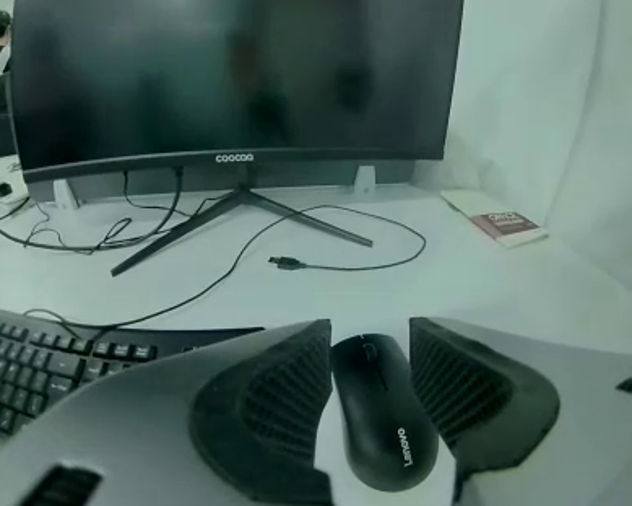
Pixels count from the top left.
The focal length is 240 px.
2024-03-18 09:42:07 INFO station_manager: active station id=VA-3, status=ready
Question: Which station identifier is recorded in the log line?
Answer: VA-3

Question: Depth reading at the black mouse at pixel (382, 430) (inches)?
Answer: 5.1 inches

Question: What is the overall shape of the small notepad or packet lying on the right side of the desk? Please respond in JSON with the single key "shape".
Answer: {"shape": "rectangular"}

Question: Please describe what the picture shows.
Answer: A gripper holds a dark computer mouse above a white desk on which a monitor, a black keyboard and a loose cable are placed.

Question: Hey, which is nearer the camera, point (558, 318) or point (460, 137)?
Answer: Point (558, 318)

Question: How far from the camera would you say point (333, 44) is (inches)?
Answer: 8.5 inches

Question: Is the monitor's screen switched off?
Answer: Yes, it appears dark.

